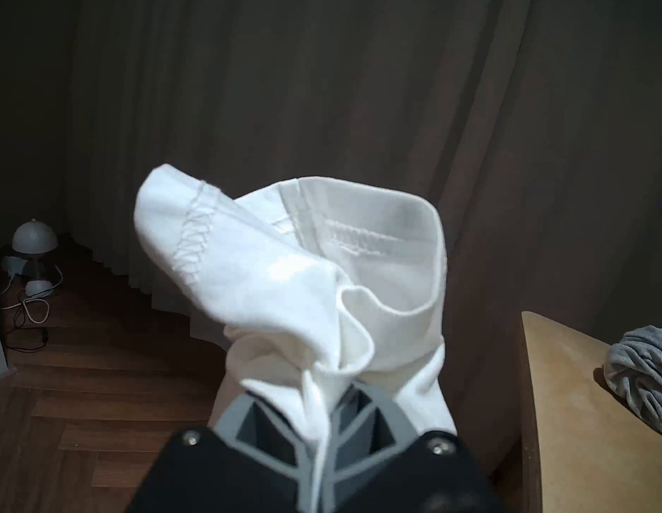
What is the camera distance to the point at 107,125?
1354 mm

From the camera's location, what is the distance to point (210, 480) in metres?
0.06

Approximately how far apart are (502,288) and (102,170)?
5.335 feet

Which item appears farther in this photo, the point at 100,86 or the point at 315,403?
the point at 100,86

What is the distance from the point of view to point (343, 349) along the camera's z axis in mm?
103

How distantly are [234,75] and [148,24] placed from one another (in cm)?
51.3

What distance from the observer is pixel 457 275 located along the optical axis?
86.1 cm

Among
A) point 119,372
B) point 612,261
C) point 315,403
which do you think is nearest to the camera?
point 315,403

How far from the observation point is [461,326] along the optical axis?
0.90 meters

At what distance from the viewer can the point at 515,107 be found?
736 mm

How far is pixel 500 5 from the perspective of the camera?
69.9 centimetres

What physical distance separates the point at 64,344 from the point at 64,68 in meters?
1.29

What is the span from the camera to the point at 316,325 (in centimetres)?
9.8

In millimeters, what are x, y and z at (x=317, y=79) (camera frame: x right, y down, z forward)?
(-34, -476, 913)

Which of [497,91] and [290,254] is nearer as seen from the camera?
[290,254]

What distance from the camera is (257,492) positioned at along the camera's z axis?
5.9 cm

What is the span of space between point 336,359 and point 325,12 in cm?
101.3

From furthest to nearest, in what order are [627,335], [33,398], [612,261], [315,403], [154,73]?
[154,73] → [33,398] → [612,261] → [627,335] → [315,403]

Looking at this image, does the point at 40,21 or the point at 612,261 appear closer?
the point at 612,261

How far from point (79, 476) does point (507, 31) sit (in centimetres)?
143.1

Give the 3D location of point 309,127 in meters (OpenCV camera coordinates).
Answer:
(-0.058, -0.359, 0.952)

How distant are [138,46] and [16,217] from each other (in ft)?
3.47

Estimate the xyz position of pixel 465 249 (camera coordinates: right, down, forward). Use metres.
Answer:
(0.331, -0.018, 0.841)
